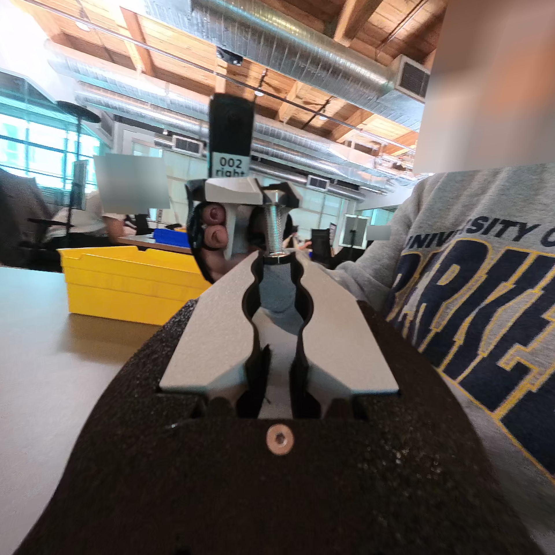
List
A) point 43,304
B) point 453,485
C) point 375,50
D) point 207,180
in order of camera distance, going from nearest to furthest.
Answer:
point 453,485, point 207,180, point 43,304, point 375,50

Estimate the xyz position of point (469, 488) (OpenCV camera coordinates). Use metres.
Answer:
(0.038, 0.042, 0.046)

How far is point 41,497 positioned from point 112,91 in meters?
6.079

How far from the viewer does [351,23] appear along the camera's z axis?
241.8 cm

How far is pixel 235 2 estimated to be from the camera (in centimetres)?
193.5

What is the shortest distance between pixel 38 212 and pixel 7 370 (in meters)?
1.974

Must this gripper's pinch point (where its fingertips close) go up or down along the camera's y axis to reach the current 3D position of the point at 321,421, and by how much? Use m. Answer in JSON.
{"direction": "down", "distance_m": 0.049}

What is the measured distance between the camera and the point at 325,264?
111.19 inches

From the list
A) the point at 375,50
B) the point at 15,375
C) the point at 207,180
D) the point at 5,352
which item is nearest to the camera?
the point at 207,180

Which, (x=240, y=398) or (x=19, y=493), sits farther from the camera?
(x=240, y=398)

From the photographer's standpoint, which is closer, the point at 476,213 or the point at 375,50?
the point at 476,213

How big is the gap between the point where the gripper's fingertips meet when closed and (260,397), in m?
0.183

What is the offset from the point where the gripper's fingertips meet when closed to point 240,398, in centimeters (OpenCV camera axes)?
(-3.7, 14.0, 8.6)

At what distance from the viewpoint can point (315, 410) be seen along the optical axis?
22.4cm

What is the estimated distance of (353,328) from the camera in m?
0.081

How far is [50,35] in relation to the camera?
3.490 m

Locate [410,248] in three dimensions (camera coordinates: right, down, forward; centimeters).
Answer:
(18.4, -4.1, 32.2)

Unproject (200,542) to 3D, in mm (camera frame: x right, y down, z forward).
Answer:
(-12, 42, 37)

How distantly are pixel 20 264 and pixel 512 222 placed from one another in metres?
2.216

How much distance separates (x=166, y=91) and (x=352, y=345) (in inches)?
205.22

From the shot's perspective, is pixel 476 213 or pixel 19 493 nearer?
pixel 19 493

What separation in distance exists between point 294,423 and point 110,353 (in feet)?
1.075

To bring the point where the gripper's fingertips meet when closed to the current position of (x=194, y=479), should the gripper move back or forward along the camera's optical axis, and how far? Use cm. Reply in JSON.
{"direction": "back", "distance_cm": 10.7}

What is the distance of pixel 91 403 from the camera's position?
211 millimetres

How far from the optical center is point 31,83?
3.306 metres

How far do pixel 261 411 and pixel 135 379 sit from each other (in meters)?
0.206

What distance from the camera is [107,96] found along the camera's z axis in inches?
164.17
